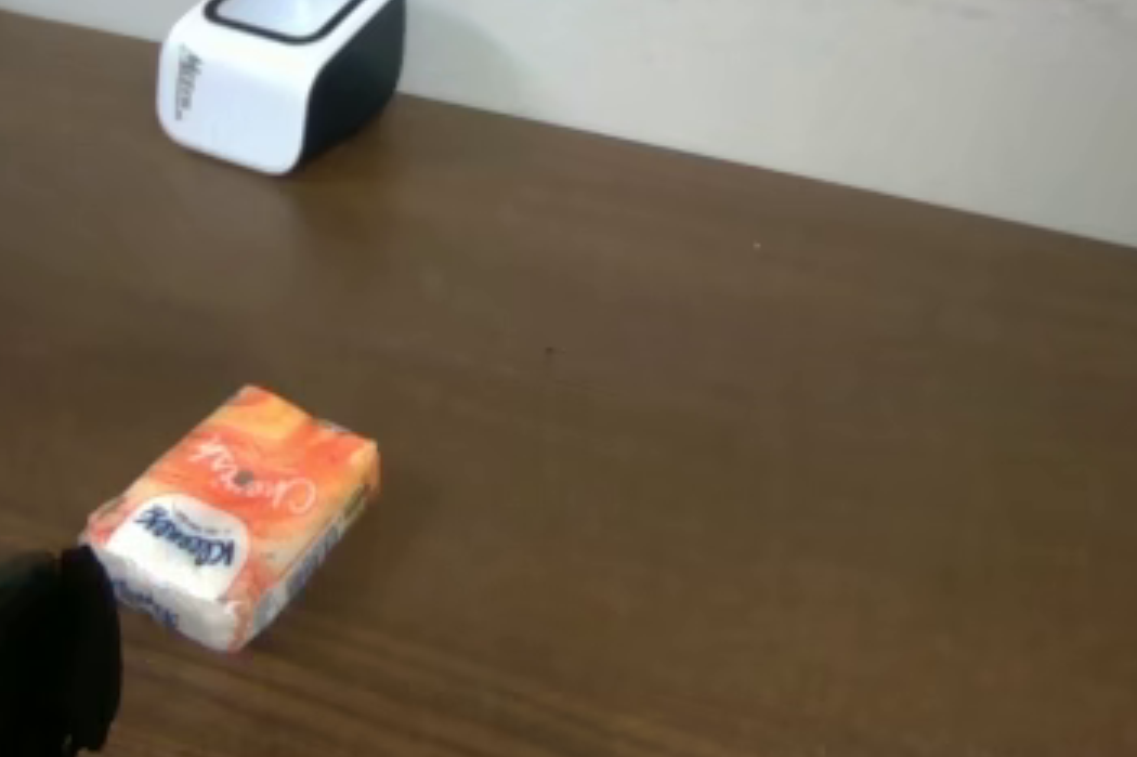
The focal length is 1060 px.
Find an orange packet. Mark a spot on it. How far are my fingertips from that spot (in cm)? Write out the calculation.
Where the fingertips would meet: pixel (605, 621), depth ≈ 9.5 cm
Orange packet: pixel (216, 534), depth ≈ 29.2 cm
Forward = object depth - fingertip depth = 29.2 - 9.5 = 19.7 cm
Right of the fingertips ≈ -10.9 cm
Down from the fingertips ≈ 4.9 cm
Distance = √(forward² + right² + down²) = √(19.7² + (-10.9)² + 4.9²) = 23.0 cm
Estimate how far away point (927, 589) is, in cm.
34.8
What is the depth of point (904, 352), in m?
0.477
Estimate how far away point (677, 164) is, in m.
0.624
